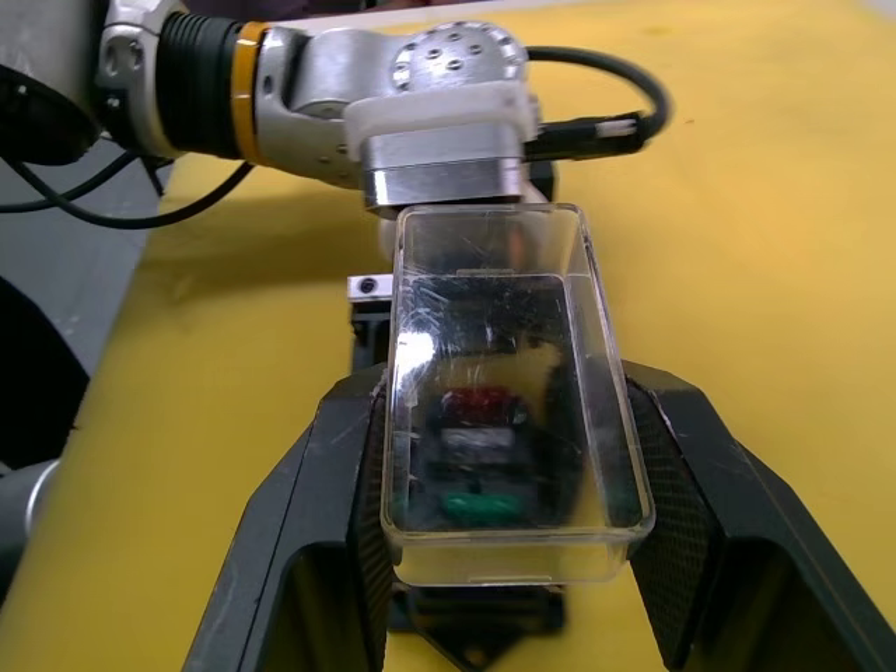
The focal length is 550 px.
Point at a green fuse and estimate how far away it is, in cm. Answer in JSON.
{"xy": [471, 510], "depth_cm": 7.6}
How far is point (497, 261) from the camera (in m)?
0.112
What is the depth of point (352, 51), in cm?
21.7
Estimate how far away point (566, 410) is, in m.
0.086
